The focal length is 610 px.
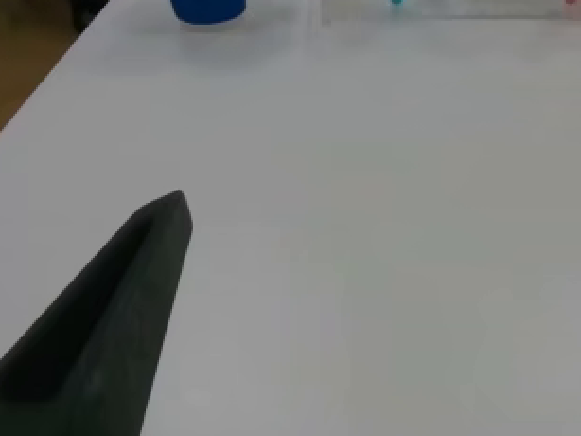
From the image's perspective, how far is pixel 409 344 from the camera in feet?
0.867

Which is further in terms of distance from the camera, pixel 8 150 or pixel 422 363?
pixel 8 150

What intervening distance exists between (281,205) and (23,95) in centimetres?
183.5

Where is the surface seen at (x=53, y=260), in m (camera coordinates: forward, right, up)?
(0.331, -0.118, -0.022)

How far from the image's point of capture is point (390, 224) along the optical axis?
0.324 metres

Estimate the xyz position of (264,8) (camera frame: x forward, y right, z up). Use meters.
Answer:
(0.543, -0.021, 0.180)

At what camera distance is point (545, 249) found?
0.297m

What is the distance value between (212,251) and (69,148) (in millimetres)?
141

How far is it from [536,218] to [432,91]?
141 millimetres

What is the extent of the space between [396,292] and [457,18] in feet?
1.020

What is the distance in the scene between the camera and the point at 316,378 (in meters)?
0.258

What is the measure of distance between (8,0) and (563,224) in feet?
8.727

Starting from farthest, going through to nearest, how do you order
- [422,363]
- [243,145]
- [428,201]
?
[243,145]
[428,201]
[422,363]

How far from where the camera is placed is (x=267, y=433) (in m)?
0.242

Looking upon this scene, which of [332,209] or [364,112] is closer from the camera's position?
[332,209]

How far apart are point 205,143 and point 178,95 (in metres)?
0.064

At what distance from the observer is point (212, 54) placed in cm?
48.8

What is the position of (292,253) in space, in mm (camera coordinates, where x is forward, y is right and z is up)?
(315, 2, -18)

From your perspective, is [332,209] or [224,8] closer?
[332,209]

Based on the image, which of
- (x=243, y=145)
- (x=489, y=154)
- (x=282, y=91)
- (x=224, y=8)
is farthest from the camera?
(x=224, y=8)

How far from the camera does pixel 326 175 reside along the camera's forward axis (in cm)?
36.1

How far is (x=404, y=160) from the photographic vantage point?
36.5cm

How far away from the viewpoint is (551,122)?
381 mm
